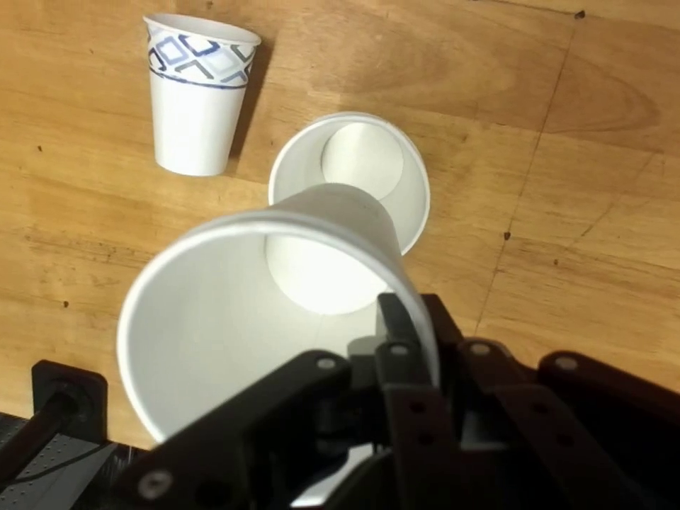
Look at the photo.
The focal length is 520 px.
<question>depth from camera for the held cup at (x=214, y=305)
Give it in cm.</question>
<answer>Estimated at 19.6 centimetres.</answer>
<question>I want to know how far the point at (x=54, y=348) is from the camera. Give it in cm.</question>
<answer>Depth: 49.9 centimetres.</answer>
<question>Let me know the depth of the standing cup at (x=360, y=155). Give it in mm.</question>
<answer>Estimated at 373 millimetres.</answer>
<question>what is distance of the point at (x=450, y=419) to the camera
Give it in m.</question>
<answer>The depth is 0.095 metres.</answer>
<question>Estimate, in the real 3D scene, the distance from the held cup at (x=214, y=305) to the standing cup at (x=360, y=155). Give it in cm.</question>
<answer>Estimated: 20.9 centimetres.</answer>
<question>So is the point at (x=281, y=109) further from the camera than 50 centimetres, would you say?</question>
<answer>no</answer>
